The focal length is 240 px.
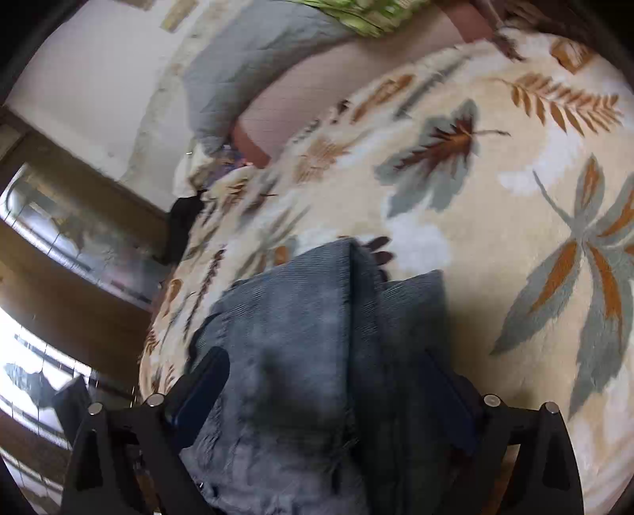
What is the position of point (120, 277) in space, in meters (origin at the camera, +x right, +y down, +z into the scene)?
(-1.108, -0.011, 1.003)

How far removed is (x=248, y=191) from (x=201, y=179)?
0.325 meters

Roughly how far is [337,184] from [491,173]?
0.195 meters

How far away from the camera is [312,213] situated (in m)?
0.308

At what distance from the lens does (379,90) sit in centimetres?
37.6

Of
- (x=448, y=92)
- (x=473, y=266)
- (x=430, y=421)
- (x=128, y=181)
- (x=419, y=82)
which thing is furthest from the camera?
(x=128, y=181)

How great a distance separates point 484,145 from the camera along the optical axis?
15.8 centimetres

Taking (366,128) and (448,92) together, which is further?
(366,128)

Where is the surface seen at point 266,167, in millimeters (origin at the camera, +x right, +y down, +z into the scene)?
(-152, -308, 608)

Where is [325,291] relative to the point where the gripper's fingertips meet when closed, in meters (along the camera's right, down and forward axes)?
(0.001, -0.029, 0.015)

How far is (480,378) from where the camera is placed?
10.2 centimetres

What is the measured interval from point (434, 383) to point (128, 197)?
5.413 feet

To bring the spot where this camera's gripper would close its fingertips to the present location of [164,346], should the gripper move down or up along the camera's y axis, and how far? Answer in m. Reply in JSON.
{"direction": "down", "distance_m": 0.141}

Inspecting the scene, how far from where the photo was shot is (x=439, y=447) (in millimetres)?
86

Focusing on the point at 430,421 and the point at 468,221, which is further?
the point at 468,221

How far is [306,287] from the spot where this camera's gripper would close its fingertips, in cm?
4.1

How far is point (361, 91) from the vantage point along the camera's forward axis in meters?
0.427

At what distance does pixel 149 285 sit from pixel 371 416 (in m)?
1.436

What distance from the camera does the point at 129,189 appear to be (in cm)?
106.9

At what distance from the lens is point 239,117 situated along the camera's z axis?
58.1cm

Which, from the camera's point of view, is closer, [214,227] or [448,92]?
[448,92]

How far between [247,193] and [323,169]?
1.090 ft

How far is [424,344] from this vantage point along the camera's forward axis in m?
0.118

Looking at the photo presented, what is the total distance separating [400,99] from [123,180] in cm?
156.6

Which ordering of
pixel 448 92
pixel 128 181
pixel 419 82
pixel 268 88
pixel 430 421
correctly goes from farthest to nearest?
pixel 128 181 → pixel 268 88 → pixel 419 82 → pixel 448 92 → pixel 430 421

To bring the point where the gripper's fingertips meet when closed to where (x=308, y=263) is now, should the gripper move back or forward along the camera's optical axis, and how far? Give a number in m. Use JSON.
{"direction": "forward", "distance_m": 0.032}

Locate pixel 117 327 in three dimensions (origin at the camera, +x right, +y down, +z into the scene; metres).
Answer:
(-1.063, 0.250, 0.916)
